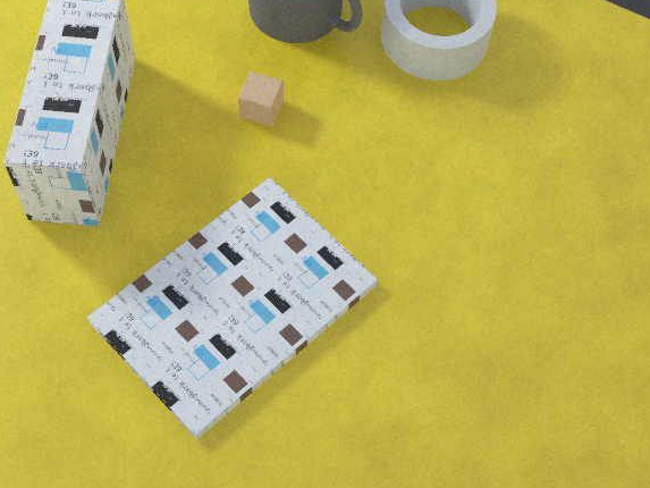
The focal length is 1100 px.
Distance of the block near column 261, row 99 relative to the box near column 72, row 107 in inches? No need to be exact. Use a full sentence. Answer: The direct distance between the box near column 72, row 107 and the block near column 261, row 99 works out to 7 inches.
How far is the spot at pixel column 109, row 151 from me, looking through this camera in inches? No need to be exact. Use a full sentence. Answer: Measured from the camera, the spot at pixel column 109, row 151 is 38 inches away.
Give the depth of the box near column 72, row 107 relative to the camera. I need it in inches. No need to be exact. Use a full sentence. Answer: The range from the camera to the box near column 72, row 107 is 35 inches.
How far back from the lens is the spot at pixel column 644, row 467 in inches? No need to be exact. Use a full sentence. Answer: Looking through the camera, the spot at pixel column 644, row 467 is about 34 inches away.
